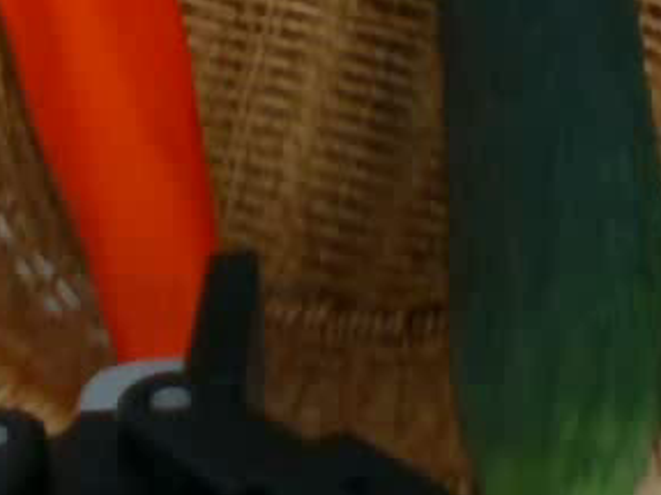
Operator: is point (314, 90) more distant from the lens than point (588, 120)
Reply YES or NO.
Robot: YES
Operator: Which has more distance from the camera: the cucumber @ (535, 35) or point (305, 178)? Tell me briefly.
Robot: The farther one is point (305, 178).
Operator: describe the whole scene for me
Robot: A close, blurry view of brown woven wicker, with a smooth orange carrot-like object on the left and a long dark green object on the right that turns lighter green toward the bottom. Black gripper parts come in from the bottom left, close to the orange object.
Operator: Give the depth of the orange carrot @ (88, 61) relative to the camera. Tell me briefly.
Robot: The depth is 28.4 cm.
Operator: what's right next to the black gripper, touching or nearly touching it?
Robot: the long orange object
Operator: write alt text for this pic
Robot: Blurry close-up of a black gripper near an orange object and a green object against woven wicker.
